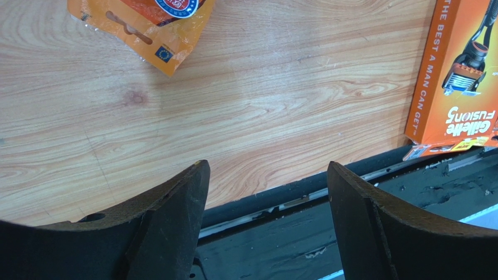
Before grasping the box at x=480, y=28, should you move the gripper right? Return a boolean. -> True
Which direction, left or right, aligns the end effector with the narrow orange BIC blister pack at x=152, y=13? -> Left, no doubt.
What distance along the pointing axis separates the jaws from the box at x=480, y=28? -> That'd be 13.9 cm.
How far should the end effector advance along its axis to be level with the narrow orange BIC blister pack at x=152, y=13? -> 7.4 cm forward.
